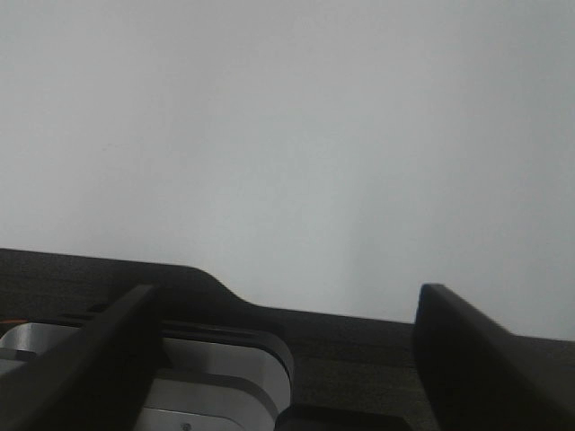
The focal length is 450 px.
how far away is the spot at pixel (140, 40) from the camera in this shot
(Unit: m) 0.38 meters
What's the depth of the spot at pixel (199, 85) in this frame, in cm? 37 centimeters
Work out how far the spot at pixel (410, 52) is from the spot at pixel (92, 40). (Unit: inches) 10 inches
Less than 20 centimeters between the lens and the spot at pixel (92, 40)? no
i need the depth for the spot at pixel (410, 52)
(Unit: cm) 35 centimeters
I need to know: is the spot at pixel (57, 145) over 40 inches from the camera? no
